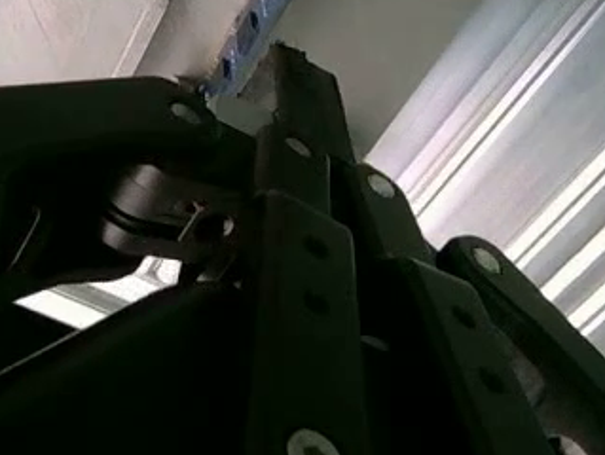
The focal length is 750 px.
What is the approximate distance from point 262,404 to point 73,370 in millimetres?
19

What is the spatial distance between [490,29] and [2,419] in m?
0.178

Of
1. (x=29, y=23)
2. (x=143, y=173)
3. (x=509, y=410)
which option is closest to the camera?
(x=509, y=410)

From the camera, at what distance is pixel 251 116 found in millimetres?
134

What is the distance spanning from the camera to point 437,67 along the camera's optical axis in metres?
0.213

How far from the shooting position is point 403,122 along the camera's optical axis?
0.735ft

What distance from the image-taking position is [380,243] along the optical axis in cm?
11.5

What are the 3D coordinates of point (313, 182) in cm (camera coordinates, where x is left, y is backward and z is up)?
(-0.2, -11.7, 0.7)

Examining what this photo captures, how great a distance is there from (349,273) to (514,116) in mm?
145

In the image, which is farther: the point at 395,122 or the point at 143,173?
the point at 395,122

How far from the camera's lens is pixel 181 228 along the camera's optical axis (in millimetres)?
116

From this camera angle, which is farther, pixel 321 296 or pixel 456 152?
pixel 456 152

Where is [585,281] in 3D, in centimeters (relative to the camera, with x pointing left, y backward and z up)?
(-9.5, -26.6, -1.8)

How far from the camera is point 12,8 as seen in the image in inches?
7.56

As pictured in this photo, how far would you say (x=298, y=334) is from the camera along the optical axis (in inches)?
3.23

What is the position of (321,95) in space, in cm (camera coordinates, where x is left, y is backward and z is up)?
(-0.4, -15.0, 2.7)

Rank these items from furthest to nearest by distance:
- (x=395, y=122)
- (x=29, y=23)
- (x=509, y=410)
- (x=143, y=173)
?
(x=395, y=122) > (x=29, y=23) > (x=143, y=173) > (x=509, y=410)

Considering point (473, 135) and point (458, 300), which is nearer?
point (458, 300)

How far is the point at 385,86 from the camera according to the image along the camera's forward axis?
8.37 inches

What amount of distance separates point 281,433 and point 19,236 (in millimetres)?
51

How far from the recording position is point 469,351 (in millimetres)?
93

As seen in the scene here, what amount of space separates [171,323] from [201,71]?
134 mm

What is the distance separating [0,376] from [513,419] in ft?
0.177
